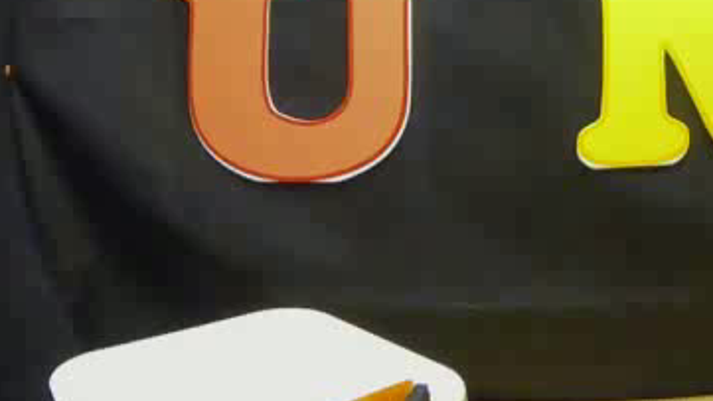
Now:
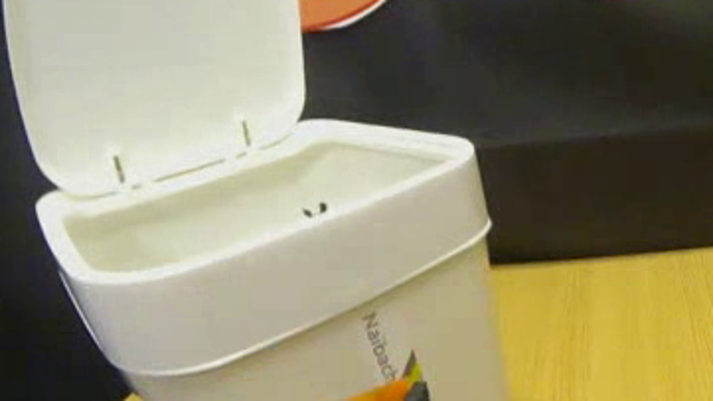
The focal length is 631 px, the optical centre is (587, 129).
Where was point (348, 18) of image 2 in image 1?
[343, 174]
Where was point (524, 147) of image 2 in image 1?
[508, 311]
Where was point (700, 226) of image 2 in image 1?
[676, 381]
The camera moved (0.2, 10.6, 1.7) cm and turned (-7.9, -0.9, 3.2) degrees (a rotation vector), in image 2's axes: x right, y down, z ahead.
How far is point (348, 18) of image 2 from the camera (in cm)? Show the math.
In image 1: (343, 174)
Lens distortion: too large to triangulate
Depth ~ 59.8 cm
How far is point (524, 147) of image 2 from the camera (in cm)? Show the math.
In image 1: (508, 311)
Lens distortion: too large to triangulate
Depth ~ 64.5 cm
